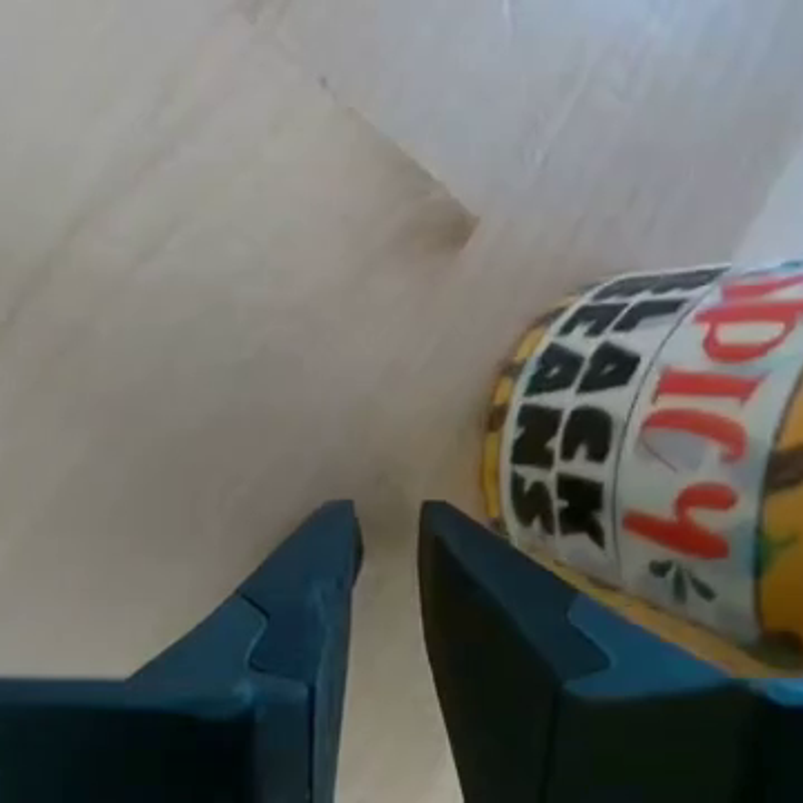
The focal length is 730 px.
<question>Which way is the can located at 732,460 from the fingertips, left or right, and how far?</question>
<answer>Right: 31 millimeters.</answer>
